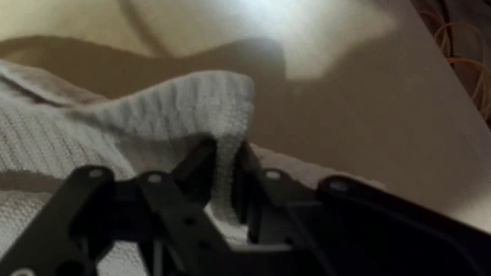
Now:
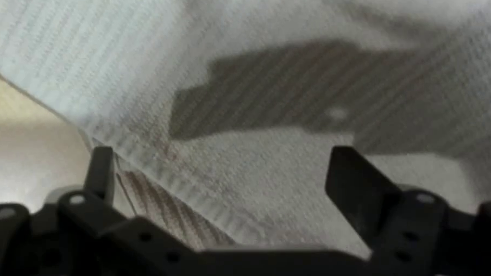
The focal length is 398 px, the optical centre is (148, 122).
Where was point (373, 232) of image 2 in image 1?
on the gripper
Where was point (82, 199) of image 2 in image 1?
on the gripper
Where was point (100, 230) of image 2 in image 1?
on the gripper
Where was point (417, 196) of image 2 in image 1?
on the gripper
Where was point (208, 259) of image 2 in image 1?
on the gripper
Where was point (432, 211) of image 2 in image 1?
on the gripper
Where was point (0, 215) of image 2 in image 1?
on the gripper
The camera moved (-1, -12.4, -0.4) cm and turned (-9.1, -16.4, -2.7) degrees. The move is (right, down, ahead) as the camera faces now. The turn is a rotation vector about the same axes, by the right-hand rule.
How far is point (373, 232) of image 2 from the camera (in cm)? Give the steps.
Same point in image 1: it moves with the camera, so can't triangulate
Estimated depth ~ 13.0 cm
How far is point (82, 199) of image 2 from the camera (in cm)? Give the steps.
Same point in image 1: it moves with the camera, so can't triangulate
Estimated depth ~ 11.6 cm
